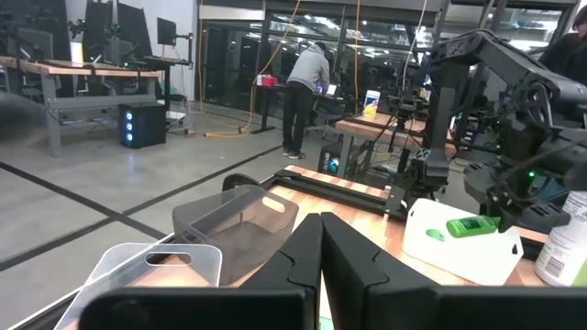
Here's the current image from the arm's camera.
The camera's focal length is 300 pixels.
| deeper object, pixel (514, 81) vs pixel (400, 242) | Pixel (400, 242) |
| more distant of pixel (54, 218) / pixel (227, 158) | Pixel (227, 158) |
| sensor-to-pixel (97, 203) distance | 2.09 m |
| range pixel (362, 132) to pixel (97, 203) | 1.90 m |
